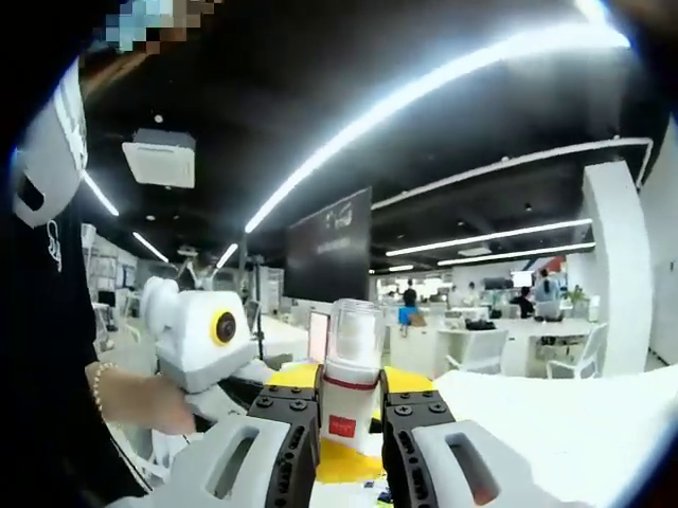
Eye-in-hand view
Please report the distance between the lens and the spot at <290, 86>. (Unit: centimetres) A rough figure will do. About 146 cm.
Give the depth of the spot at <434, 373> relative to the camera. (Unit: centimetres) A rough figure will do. About 252 cm.
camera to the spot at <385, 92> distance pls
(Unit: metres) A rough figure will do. About 1.57 m.
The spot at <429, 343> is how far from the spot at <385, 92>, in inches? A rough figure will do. About 112 in.
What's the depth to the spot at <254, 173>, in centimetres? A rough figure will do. About 273 cm.
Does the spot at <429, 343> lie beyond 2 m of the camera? Yep.
